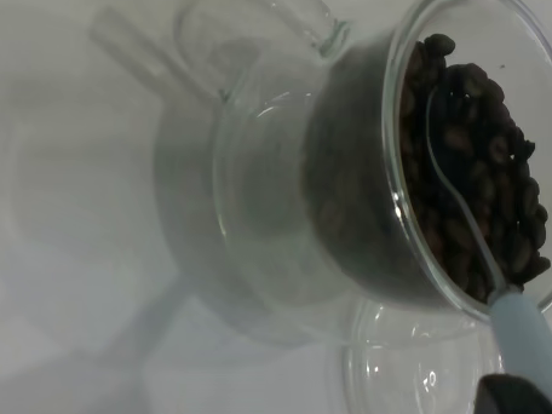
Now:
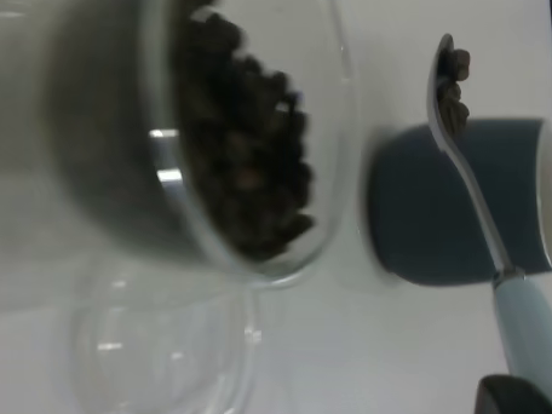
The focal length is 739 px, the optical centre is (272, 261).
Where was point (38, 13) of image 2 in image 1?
[294, 105]
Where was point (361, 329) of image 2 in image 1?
out of view
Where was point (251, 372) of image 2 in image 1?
hidden
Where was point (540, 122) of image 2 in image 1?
out of view
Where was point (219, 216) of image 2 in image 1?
[454, 270]
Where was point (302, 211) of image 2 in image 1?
[537, 253]
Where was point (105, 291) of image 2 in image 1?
[363, 326]
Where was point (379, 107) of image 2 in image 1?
out of view
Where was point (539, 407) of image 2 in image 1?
on the gripper
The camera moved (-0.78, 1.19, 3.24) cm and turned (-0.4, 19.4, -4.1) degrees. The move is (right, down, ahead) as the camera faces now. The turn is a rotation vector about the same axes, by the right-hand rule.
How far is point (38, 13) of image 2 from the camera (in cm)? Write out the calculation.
Same point in image 1: (294, 105)
Lens distortion: small
With the camera's turn undone = (294, 105) rotated by (0.4, -19.4, 4.1) degrees = (49, 85)
Disparity in y = 85 − 13 = 72 px
Pixels from centre = 85 − 261 = -176 px
Depth = (focal length × move down − pixels from centre × move ahead) / disparity = (739 × 1.19 − (-176) × 3.24) / 72 = (879.41 − (-570.24)) / 72 = 1449.65 / 72 = 20.1 cm
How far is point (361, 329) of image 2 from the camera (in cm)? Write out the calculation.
Same point in image 1: out of view, so can't triangulate
Depth ≈ 39.2 cm
